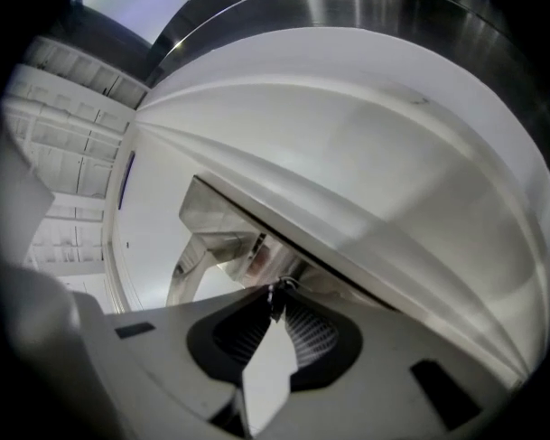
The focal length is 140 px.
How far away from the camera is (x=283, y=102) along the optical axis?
0.277ft

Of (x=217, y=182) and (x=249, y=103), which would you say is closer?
(x=249, y=103)

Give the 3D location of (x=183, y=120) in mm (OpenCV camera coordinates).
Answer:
(-139, -149, 155)

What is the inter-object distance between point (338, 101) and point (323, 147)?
3.4 centimetres

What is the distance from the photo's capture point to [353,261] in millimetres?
82

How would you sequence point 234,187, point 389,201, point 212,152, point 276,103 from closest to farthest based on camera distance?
1. point 389,201
2. point 276,103
3. point 212,152
4. point 234,187

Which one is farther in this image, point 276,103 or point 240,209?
point 240,209

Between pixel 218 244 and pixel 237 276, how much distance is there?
5.2 cm

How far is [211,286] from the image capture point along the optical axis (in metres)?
0.166

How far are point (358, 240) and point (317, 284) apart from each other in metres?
0.052

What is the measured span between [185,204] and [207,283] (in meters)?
0.119

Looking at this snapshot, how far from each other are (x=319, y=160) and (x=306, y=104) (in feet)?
0.143

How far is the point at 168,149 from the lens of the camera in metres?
0.238

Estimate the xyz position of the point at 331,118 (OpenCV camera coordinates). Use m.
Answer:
(0.037, -0.066, 0.072)

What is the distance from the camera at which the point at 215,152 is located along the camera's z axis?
0.128 meters

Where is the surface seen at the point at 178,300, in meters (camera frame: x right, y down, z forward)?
(-0.083, 0.069, 0.093)

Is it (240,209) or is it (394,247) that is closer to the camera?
(394,247)

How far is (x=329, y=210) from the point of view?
85 mm

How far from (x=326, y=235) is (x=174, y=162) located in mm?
292

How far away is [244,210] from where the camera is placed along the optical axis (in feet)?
0.486

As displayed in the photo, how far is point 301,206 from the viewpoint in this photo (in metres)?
0.093

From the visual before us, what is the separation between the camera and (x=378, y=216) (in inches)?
2.76

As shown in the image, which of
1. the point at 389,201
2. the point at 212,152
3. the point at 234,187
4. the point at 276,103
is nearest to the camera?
the point at 389,201
